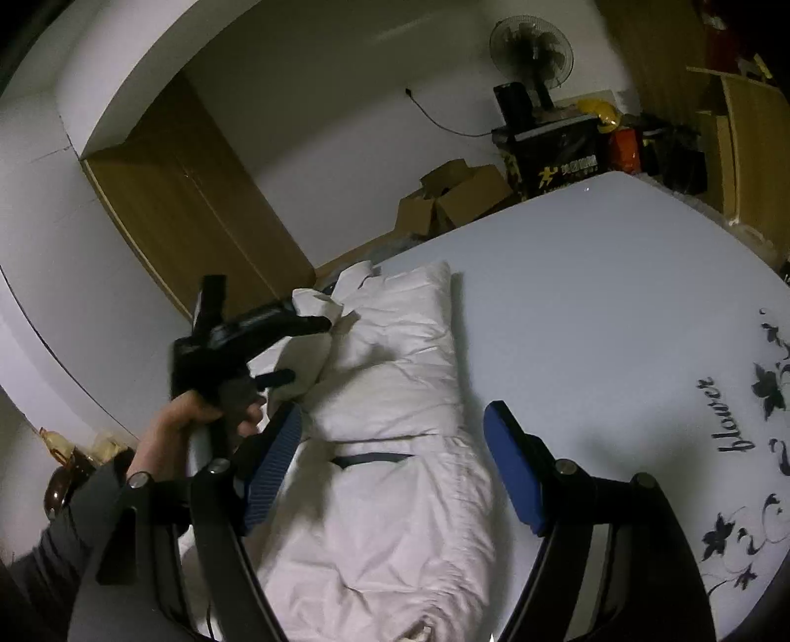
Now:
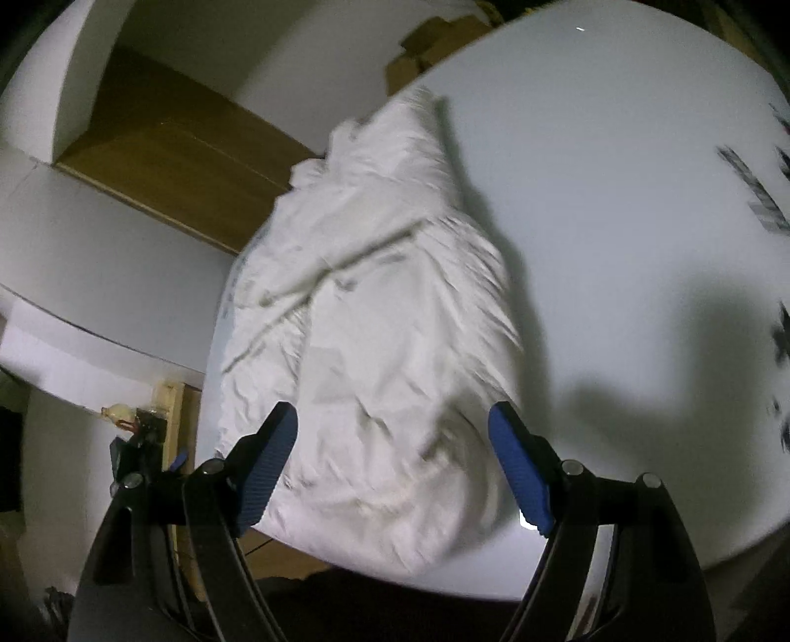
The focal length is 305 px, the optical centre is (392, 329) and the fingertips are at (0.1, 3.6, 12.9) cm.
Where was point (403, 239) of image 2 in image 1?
[404, 440]
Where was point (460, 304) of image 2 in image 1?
[450, 522]
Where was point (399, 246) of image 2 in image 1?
[398, 444]
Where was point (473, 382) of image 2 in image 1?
[453, 586]
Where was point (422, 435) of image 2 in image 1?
[402, 616]
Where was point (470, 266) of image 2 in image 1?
[464, 492]
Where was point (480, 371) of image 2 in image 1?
[460, 578]
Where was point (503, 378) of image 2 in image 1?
[480, 587]
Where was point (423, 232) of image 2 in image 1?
[426, 443]
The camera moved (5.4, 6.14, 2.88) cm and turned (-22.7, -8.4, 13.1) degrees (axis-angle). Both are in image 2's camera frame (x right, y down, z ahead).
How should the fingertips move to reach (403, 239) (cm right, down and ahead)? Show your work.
Match in image 1: (404, 440)
Lens distortion: too large to triangulate
Estimated depth: about 26.1 cm
Right of the camera: about 1.0 cm
Down from the camera: about -8.0 cm
Offset = (right, down, depth) - fingertips = (1.0, -8.0, 26.1) - (0.1, 3.6, 12.9) = (0.9, -11.6, 13.2) cm
Is that point where the fingertips would close? no
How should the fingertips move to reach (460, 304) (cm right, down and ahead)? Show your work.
Match in image 1: (450, 522)
Lens distortion: too large to triangulate
Estimated depth: about 19.7 cm
Right of the camera = (x - centre x) * depth / focal length = (460 - 392) * 19.7 / 305 = 4.4 cm
Down from the camera = (y - centre y) * depth / focal length = (304 - 329) * 19.7 / 305 = -1.6 cm
Offset = (right, down, depth) - fingertips = (4.4, -1.6, 19.7) - (0.1, 3.6, 12.9) = (4.3, -5.2, 6.8) cm
Is that point where the fingertips would close? no
